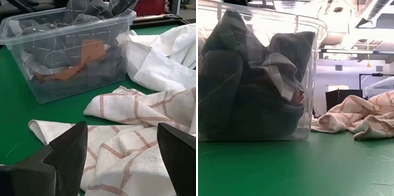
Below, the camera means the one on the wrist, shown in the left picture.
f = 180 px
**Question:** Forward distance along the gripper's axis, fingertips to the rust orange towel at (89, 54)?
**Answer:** I'd say 26.0 centimetres.

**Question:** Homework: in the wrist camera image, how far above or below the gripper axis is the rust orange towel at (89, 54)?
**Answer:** Around 1.4 centimetres up, I think.

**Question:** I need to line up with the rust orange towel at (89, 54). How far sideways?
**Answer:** Probably 4.1 centimetres to the left.

